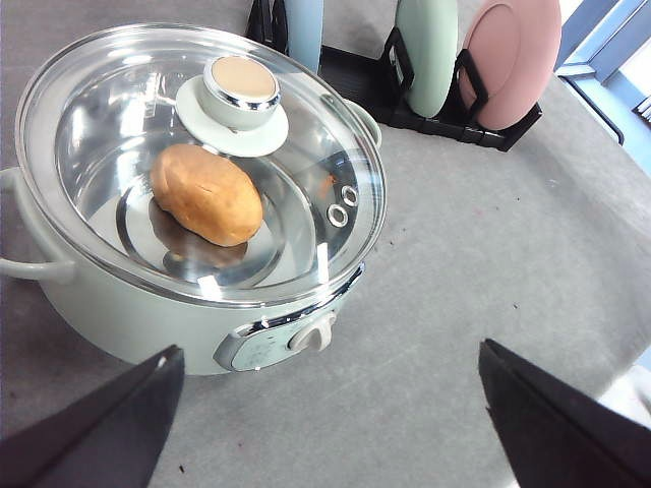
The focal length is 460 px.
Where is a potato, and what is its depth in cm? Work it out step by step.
Location: (211, 197)
Edges: (154, 163), (260, 224)
Apparent size = √((260 − 154)² + (224 − 163)²) = 122 px
Actual size ≈ 9.0 cm
Distance = focal length × actual size / apparent size = 460 × 9.0 / 122 = 33.9 cm
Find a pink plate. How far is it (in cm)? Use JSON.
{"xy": [512, 41], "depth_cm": 58.9}
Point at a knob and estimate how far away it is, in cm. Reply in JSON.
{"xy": [315, 336], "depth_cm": 31.7}
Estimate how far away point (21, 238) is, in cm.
37.2
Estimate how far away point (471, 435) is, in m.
0.431
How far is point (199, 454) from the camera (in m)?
0.336
